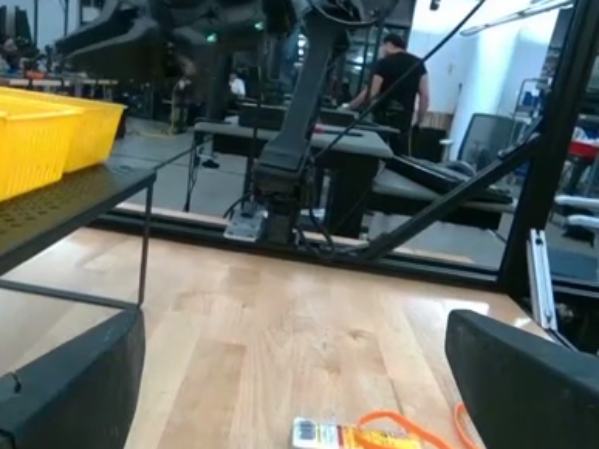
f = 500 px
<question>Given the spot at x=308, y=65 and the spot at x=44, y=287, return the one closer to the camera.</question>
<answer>The spot at x=44, y=287 is closer.</answer>
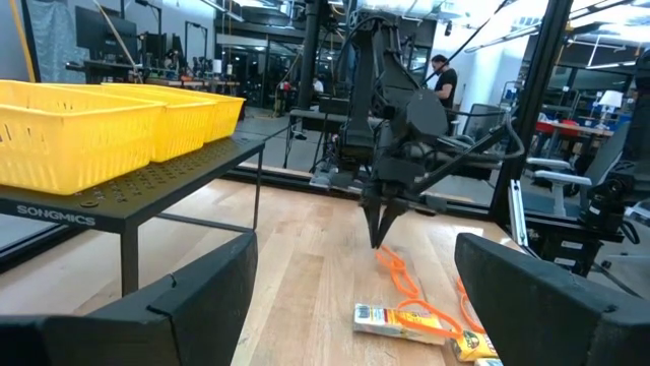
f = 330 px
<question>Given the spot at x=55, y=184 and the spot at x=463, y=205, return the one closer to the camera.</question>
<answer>The spot at x=55, y=184 is closer.</answer>
